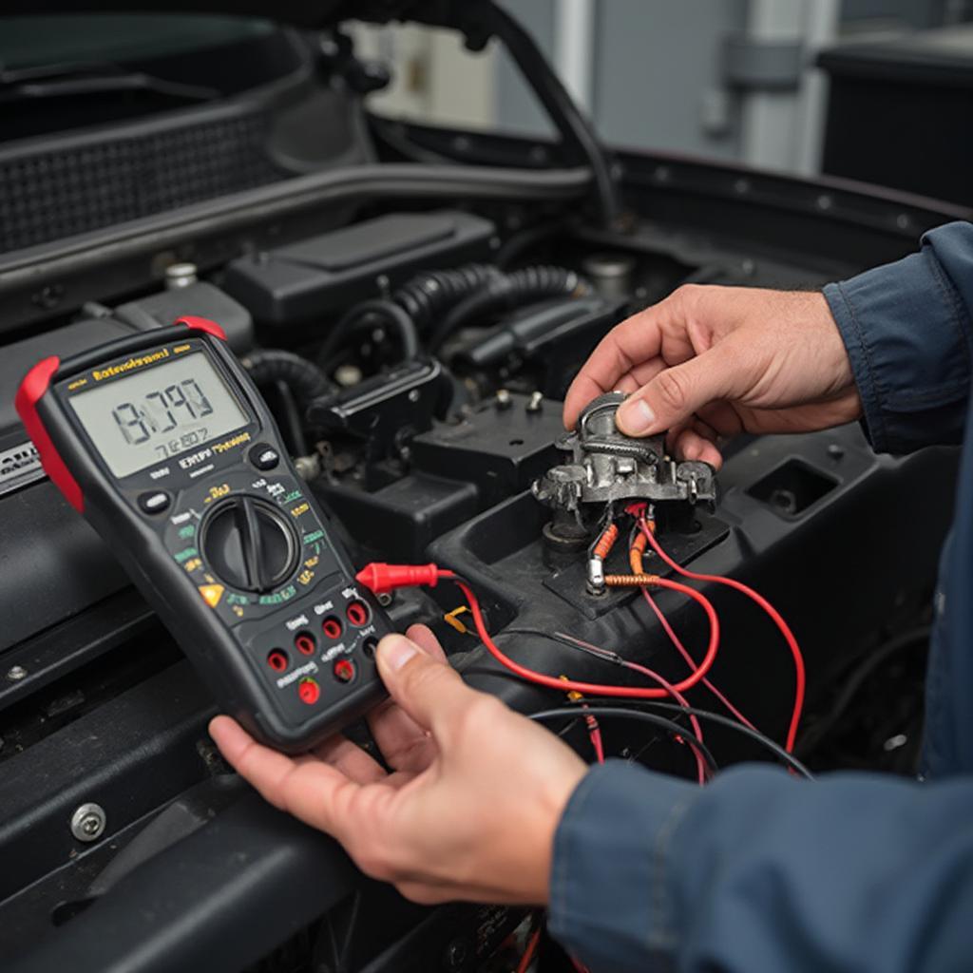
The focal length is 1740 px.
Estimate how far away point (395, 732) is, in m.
0.770
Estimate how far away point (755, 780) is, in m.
0.632
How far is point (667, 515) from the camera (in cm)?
85.8
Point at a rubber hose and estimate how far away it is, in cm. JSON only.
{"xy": [511, 295], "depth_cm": 110.1}
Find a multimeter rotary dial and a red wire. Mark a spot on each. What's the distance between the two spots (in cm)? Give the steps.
Multimeter rotary dial: pixel (249, 543), depth ≈ 74.7 cm
Red wire: pixel (597, 686), depth ≈ 76.2 cm
Difference across the image ≈ 16.3 cm
Depth difference = 76.2 - 74.7 = 1.5 cm
Total distance = √(difference across the image² + depth difference²) = √(16.3² + 1.5²) = 16.4 cm
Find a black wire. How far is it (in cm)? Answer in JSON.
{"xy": [655, 703], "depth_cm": 77.3}
